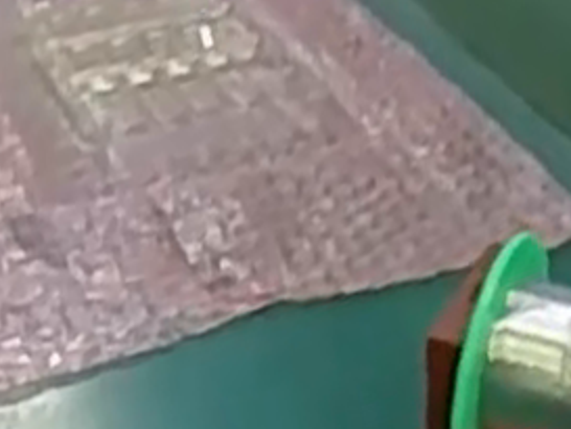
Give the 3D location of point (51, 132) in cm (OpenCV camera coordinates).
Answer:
(-10.2, -3.6, 69.8)

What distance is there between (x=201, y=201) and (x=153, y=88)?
0.114 meters

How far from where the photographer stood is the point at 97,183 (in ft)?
2.177

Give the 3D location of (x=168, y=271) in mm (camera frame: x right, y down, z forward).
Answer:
(-44, 21, 608)

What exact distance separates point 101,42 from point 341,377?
0.276 m

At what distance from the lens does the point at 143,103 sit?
2.393 feet

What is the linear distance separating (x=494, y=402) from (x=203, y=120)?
0.307 meters

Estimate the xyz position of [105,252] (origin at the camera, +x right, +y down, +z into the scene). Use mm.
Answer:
(-69, 15, 619)

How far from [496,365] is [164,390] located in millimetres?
156

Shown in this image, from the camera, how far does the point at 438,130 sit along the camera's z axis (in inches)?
27.16

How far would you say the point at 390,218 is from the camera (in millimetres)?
638

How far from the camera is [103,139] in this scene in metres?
0.688

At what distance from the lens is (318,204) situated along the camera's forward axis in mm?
649

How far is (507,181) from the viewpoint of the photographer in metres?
0.653

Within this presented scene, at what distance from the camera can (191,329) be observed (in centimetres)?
58.2

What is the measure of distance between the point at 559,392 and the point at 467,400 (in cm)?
2.3

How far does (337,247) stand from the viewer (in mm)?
622
